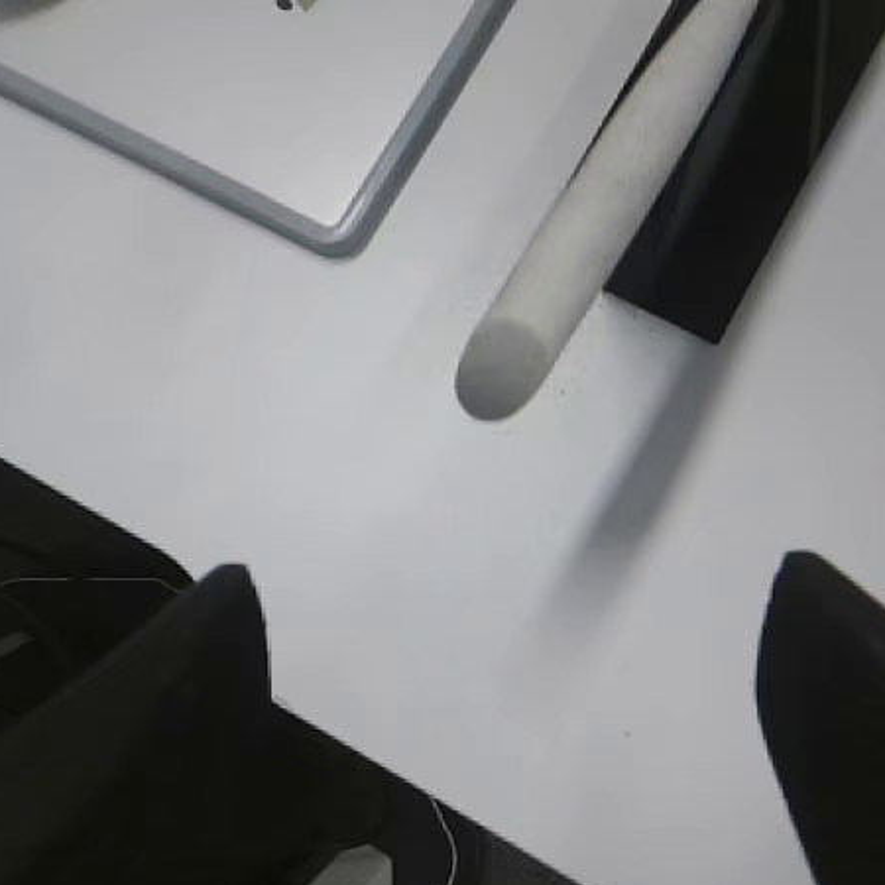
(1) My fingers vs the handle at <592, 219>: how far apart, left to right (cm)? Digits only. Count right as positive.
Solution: 1.8
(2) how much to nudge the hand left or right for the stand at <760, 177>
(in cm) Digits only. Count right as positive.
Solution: 9.1
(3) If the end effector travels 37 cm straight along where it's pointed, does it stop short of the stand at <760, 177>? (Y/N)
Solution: N
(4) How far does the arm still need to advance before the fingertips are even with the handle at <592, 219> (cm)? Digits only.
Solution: 10.1
